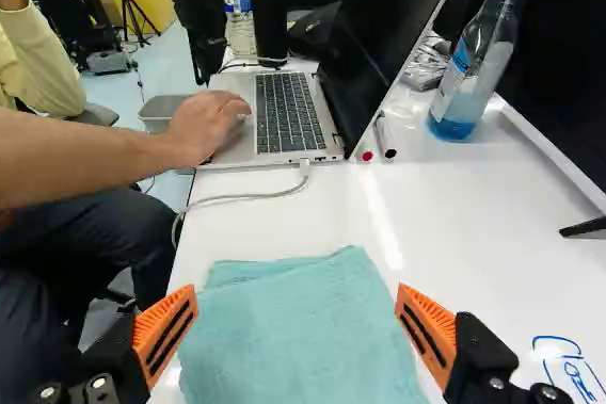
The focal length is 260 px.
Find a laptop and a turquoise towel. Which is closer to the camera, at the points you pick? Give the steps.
Laptop: pixel (315, 117), depth ≈ 43.3 cm
Turquoise towel: pixel (300, 387), depth ≈ 19.0 cm
Comparison: 19.0 < 43.3
Closer to the camera: turquoise towel
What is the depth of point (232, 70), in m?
0.561
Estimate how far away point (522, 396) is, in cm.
10.2
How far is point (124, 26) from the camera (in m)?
3.075
